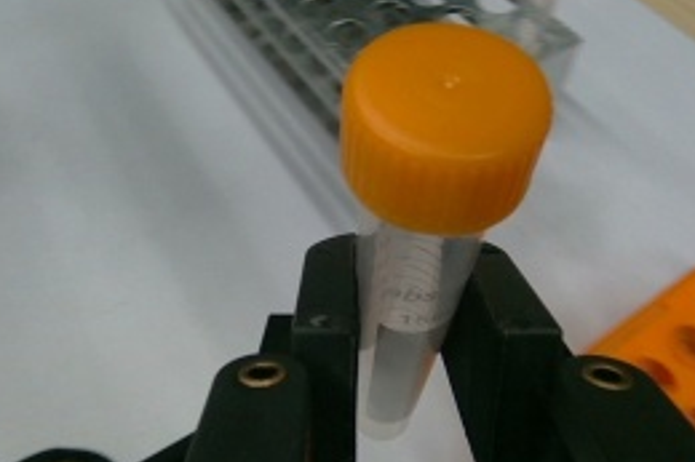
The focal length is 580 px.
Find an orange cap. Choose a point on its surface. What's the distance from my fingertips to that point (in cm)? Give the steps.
Where the fingertips would meet: at (387, 282), depth ~ 11.2 cm
Orange cap: at (447, 92), depth ~ 5.4 cm
Forward = object depth - fingertip depth = 5.4 - 11.2 = -5.8 cm
Right of the fingertips ~ 0.1 cm
Down from the fingertips ~ -2.2 cm
Straight-line distance = sqrt(forward**2 + right**2 + down**2) = sqrt((-5.8)**2 + 0.1**2 + (-2.2)**2) = 6.2 cm
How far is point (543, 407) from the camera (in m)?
0.075
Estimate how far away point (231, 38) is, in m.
0.377
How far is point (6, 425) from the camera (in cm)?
26.0
